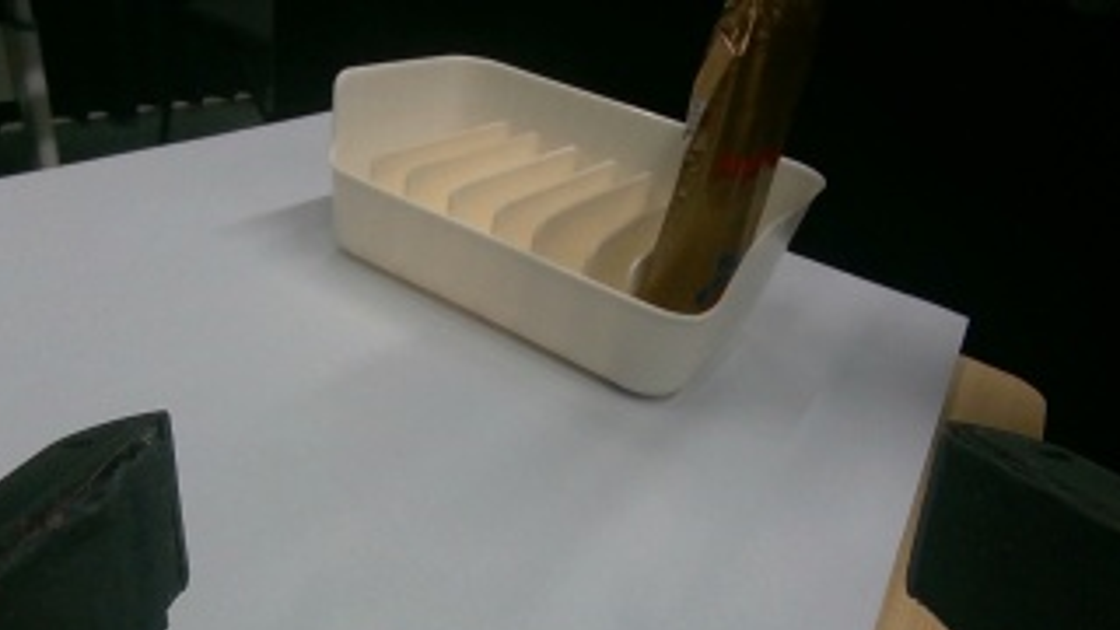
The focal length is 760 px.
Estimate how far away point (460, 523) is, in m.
0.276
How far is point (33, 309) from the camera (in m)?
0.338
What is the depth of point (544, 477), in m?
0.304
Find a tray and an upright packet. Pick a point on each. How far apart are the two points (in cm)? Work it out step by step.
Tray: pixel (526, 225), depth ~ 37.3 cm
Upright packet: pixel (729, 148), depth ~ 30.7 cm
Offset in the image plane ~ 7.9 cm
Depth offset = 37.3 - 30.7 = 6.6 cm
Distance = sqrt(offset in the image plane**2 + depth offset**2) = sqrt(7.9**2 + 6.6**2) = 10.3 cm
